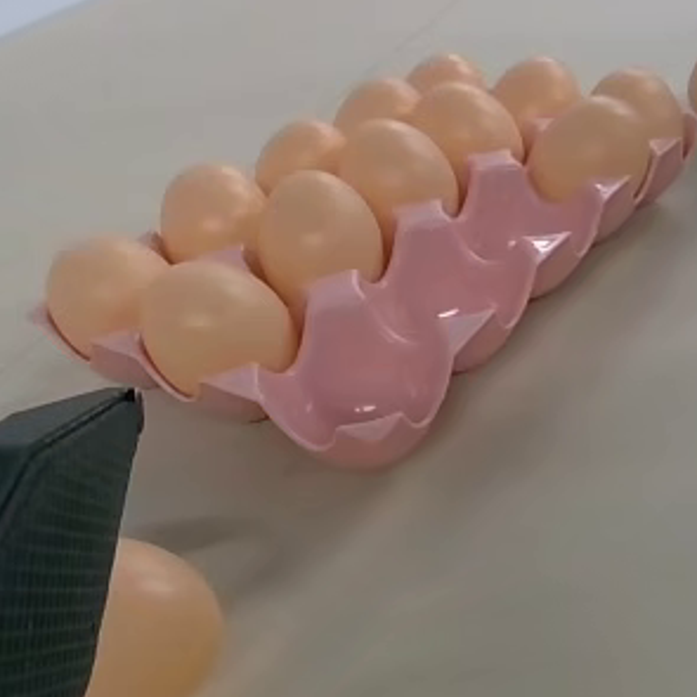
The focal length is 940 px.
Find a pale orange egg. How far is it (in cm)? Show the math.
Location: (100, 279)
Endpoints: (71, 347), (122, 237)
Size in pixels = sqrt((122 - 71)^2 + (347 - 237)^2) = 121 px
Real size: about 3.5 cm
Distance = focal length * real size / size in pixels = 940 * 3.5 / 121 = 27.2 cm
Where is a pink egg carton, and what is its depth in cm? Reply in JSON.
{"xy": [357, 400], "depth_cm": 24.2}
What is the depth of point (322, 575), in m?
0.221
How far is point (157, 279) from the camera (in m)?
0.256
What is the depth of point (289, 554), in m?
0.229
